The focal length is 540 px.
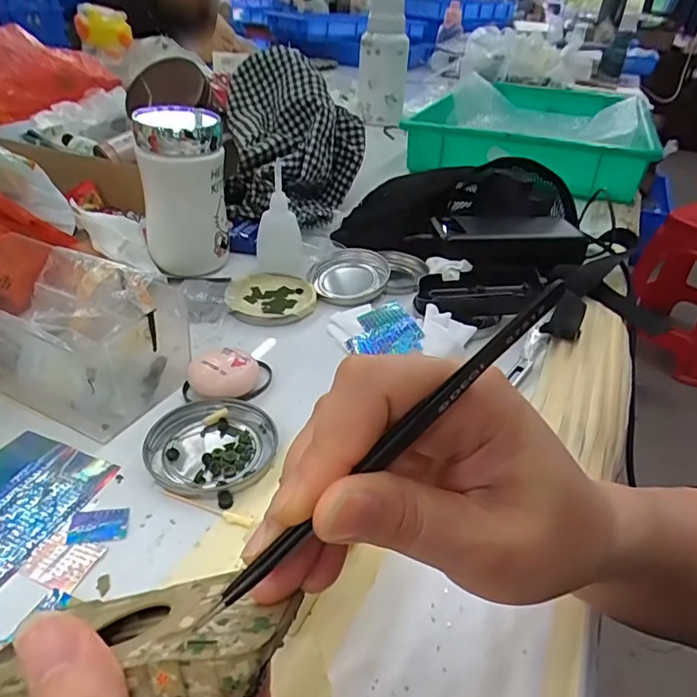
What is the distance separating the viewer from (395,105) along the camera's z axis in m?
1.094

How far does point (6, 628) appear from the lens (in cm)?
24.2

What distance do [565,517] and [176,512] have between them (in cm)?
21.5

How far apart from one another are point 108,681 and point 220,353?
10.59 inches

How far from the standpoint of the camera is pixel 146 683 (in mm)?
134

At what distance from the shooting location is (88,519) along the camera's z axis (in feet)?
0.955

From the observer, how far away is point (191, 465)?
0.327 metres

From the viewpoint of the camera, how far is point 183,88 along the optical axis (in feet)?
2.036

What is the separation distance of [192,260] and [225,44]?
118.0 cm

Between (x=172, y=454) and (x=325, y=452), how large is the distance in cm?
22.3

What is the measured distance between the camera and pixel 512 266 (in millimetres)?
505

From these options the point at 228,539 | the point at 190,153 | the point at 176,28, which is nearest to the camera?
the point at 228,539

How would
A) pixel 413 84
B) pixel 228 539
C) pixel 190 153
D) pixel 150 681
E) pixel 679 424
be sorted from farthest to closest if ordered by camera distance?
1. pixel 413 84
2. pixel 679 424
3. pixel 190 153
4. pixel 228 539
5. pixel 150 681

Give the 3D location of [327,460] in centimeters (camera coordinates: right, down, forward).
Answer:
(-0.5, 2.8, 13.5)

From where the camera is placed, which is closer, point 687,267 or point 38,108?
point 38,108

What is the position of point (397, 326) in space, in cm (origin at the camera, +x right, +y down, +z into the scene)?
(3.9, -1.8, 43.1)

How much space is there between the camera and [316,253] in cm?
55.6

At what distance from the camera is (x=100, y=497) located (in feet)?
0.998

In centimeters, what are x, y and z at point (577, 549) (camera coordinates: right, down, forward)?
(7.0, 6.1, 16.4)

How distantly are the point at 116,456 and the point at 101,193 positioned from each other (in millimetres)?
365

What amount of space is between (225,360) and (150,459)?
83 millimetres

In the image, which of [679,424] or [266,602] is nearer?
[266,602]

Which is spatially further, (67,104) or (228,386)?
(67,104)
